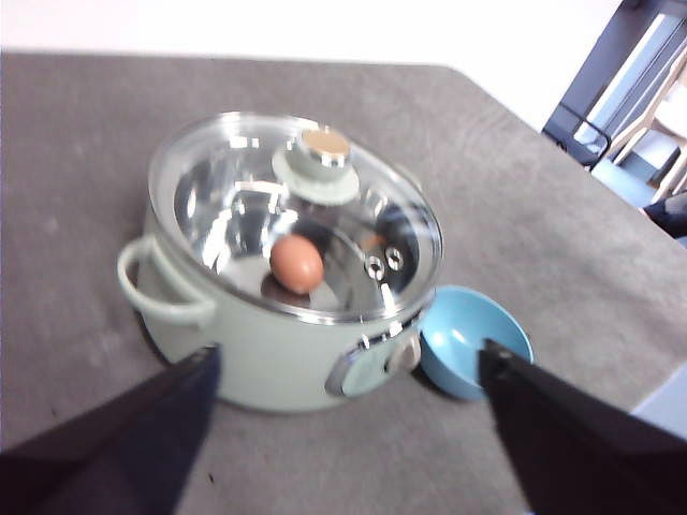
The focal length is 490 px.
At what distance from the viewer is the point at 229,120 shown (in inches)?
17.34

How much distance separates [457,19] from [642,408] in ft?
2.960

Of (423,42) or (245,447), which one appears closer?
(245,447)

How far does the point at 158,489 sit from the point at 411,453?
360 mm

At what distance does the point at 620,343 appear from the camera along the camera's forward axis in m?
0.625

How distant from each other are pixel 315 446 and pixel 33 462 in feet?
1.173

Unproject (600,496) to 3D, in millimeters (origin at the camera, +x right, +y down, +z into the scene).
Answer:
(42, 40, 82)

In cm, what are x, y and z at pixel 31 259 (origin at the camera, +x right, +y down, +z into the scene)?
(-29.3, 0.1, 44.9)

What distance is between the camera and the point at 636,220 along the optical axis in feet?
2.920

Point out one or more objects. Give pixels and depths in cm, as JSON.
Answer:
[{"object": "brown egg", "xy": [297, 264], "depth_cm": 43.9}, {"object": "lid", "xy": [237, 184], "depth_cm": 45.9}, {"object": "steamer", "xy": [268, 355], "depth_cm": 33.7}]

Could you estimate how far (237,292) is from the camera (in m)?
0.315

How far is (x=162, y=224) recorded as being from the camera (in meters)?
0.336

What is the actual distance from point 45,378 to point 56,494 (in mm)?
366

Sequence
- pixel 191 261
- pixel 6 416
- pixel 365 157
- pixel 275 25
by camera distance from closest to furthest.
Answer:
1. pixel 191 261
2. pixel 6 416
3. pixel 365 157
4. pixel 275 25

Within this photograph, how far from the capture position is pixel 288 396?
367 millimetres

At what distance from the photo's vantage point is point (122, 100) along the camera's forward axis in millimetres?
670

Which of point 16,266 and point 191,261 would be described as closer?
point 191,261

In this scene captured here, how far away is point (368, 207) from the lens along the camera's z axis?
0.489 metres
